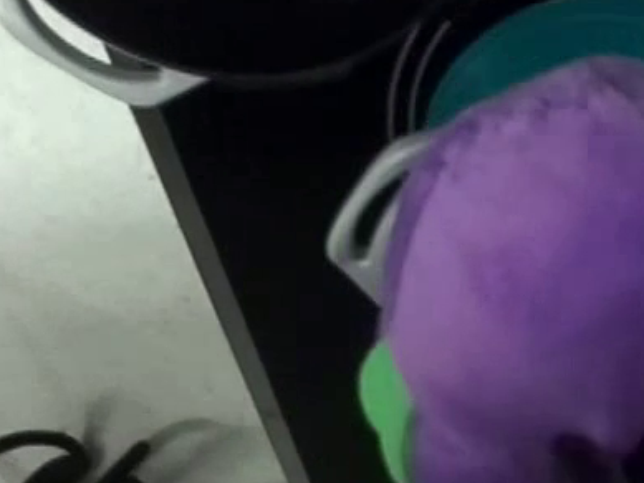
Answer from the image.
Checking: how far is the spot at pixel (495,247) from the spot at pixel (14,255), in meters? 0.319 m
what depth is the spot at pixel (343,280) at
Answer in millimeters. 428 mm
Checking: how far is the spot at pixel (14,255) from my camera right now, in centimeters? 45.0 cm
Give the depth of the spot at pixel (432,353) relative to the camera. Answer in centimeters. 16.4 cm
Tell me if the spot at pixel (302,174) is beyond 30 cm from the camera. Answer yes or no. yes
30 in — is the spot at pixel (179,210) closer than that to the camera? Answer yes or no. yes
